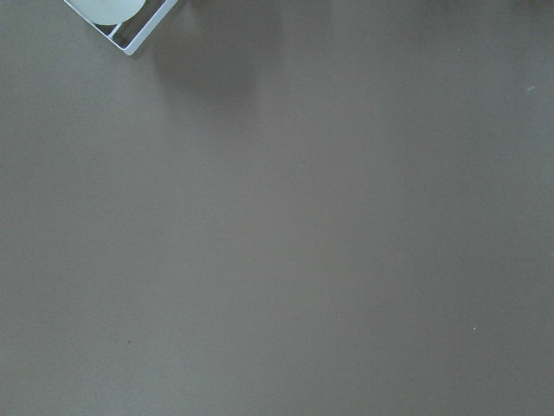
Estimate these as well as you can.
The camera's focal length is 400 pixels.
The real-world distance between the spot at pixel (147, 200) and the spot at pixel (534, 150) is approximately 40.1 centimetres.
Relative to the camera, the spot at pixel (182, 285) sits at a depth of 42.6 centimetres.
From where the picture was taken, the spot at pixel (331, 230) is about 41.5 centimetres away.
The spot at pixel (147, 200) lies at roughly 43.4 centimetres from the camera.
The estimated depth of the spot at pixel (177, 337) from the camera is 42.4 centimetres.
